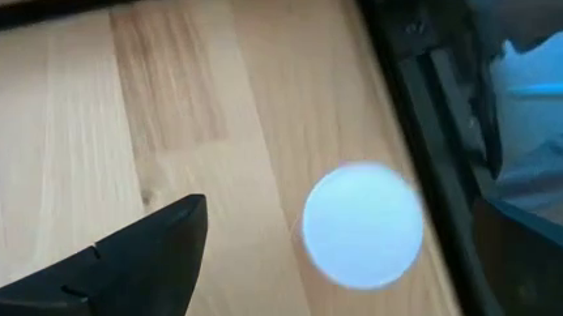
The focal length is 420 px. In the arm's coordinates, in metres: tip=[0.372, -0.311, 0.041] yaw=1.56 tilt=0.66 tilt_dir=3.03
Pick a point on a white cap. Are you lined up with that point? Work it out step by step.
White cap: at (362, 226)
Spot straight below the gripper: (339, 221)
Gap right in the image ≈ 0.001 m
Gap up in the image ≈ -0.004 m
Image right, in the arm's axes = (cos(yaw), sin(yaw)) = (cos(1.56), sin(1.56)) = (0.011, 1.000)
Image up, in the arm's axes = (-sin(yaw), cos(yaw)) = (-1.000, 0.011)
Move = gap right · image right + gap up · image up = 0.001 · (0.011, 1.000) + (-0.004) · (-1.000, 0.011) = (0.004, 0.001) m
Target = tip + move = (0.372, -0.311) + (0.004, 0.001) = (0.376, -0.310) m
Length of the move = √(0.004² + 0.001²) = 0.004 m
Lined up (within 0.02 m)? 0.004 < 0.02, so yes
